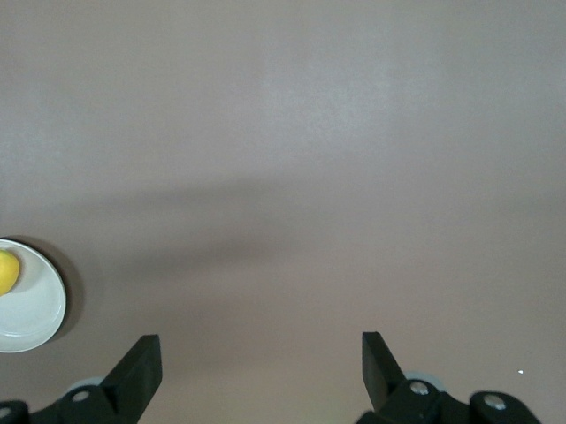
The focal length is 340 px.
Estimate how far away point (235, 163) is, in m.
0.54
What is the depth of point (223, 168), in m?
0.54
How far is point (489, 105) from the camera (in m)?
0.53
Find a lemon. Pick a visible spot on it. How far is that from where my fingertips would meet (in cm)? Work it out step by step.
Where the fingertips would meet: at (262, 337), depth: about 16.4 cm
Lemon: at (5, 271), depth: about 51.4 cm
Ahead = object depth - fingertip depth = 51.4 - 16.4 = 35.0 cm
Right of the fingertips: about -41.3 cm
Down from the fingertips: about 2.9 cm
Distance = sqrt(ahead^2 + right^2 + down^2) = sqrt(35.0^2 + (-41.3)^2 + 2.9^2) = 54.2 cm
